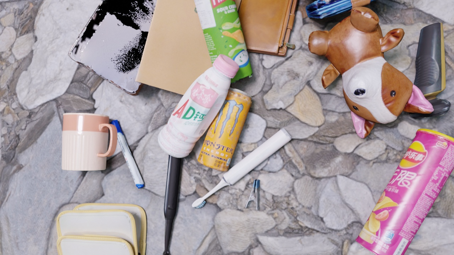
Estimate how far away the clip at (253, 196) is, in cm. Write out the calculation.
Edges: (256, 179), (256, 209)
True span across the view ≈ 5.5 cm
Apparent span = 209 − 179 = 30 px
Focal length ≈ 330 px
Depth = focal length × true span / apparent span = 330 × 5.5 / 30 = 60.5 cm
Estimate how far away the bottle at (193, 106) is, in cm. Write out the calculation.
Edges: (230, 58), (167, 154)
True span across the view ≈ 19.9 cm
Apparent span = √((230 − 167)² + (154 − 58)²) = 115 px
Depth = focal length × true span / apparent span = 330 × 19.9 / 115 = 57.1 cm
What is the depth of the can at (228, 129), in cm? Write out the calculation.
Edges: (239, 89), (211, 168)
True span across the view ≈ 15.1 cm
Apparent span = √((239 − 211)² + (168 − 89)²) = 84 px
Depth = focal length × true span / apparent span = 330 × 15.1 / 84 = 59.3 cm
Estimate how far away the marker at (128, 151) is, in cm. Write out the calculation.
Edges: (113, 120), (141, 187)
True span across the view ≈ 14.5 cm
Apparent span = √((141 − 113)² + (187 − 120)²) = 73 px
Depth = focal length × true span / apparent span = 330 × 14.5 / 73 = 65.5 cm
